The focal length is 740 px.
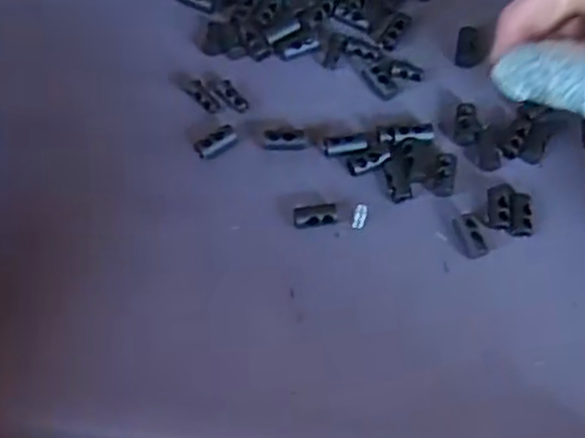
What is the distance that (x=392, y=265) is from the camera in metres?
0.311

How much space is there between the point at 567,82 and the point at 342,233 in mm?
107

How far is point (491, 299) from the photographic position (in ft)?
1.007

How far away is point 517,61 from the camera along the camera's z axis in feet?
0.946

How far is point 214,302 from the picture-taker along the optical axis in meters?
0.300

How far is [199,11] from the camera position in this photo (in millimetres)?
352

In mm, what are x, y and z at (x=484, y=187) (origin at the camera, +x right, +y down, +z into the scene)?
(84, -14, 326)

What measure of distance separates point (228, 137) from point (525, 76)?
125mm

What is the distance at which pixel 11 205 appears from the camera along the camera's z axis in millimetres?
294

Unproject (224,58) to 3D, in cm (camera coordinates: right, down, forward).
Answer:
(-3.2, -7.5, 34.6)

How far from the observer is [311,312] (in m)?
0.300

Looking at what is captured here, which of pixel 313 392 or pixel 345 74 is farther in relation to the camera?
pixel 345 74

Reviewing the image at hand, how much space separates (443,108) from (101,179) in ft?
0.513

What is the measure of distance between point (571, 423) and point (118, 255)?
19.1 cm

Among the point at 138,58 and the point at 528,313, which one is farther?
the point at 138,58

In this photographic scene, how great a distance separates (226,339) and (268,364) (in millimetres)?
20

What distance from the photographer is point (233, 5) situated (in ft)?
1.156

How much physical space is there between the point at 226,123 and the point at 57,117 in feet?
0.237

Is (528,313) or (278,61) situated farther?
(278,61)

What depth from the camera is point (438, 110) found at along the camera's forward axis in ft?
1.114

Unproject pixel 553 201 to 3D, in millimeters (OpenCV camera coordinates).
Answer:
(114, -8, 324)
